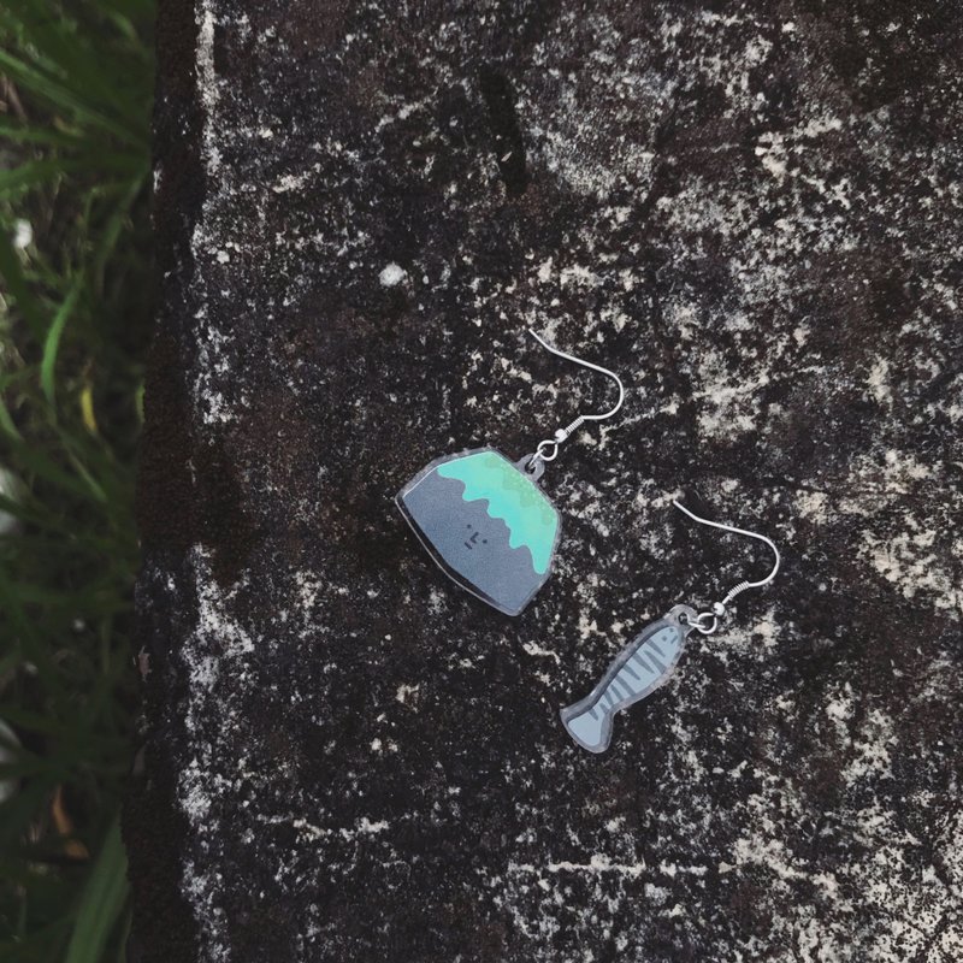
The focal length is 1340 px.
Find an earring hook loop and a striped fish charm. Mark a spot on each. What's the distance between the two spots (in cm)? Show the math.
Earring hook loop: at (571, 429), depth ≈ 22.4 cm
Striped fish charm: at (630, 678), depth ≈ 21.6 cm
Gap in the image plane ≈ 4.1 cm
Depth gap = 22.4 - 21.6 = 0.8 cm
Distance = sqrt(gap in the image plane^2 + depth gap^2) = sqrt(4.1^2 + 0.8^2) = 4.2 cm
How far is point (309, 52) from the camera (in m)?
0.231
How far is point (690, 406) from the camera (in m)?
0.224
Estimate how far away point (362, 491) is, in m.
0.226
